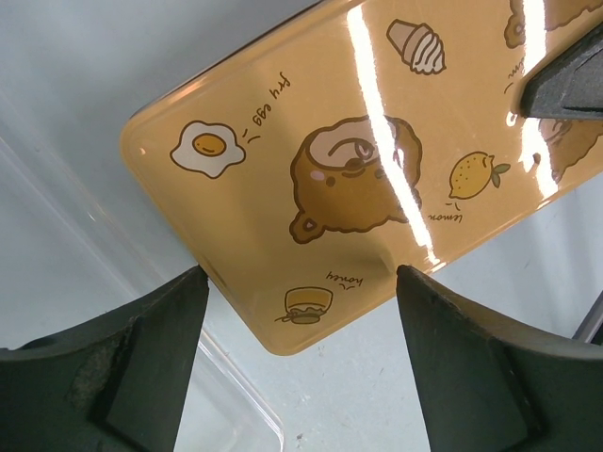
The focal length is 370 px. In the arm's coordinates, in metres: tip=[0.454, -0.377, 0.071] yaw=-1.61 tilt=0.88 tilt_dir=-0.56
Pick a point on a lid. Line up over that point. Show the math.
Lid: pixel (359, 145)
Where the gripper would land: (294, 270)
Offset right in the picture ≈ 0.017 m
Offset up in the picture ≈ 0.051 m
Picture right, in the arm's axes = (cos(yaw), sin(yaw)) = (cos(-1.61), sin(-1.61)) = (-0.039, -0.999)
Picture up, in the arm's axes = (-sin(yaw), cos(yaw)) = (0.999, -0.039)
Move = offset right × picture right + offset up × picture up = 0.017 × (-0.039, -0.999) + 0.051 × (0.999, -0.039) = (0.050, -0.019) m
Target = tip + move = (0.454, -0.377) + (0.050, -0.019) = (0.504, -0.396) m
Length of the move = √(0.050² + (-0.019)²) = 0.053 m
Already lined up (within 0.02 m)? 0.053 ≥ 0.02, so no
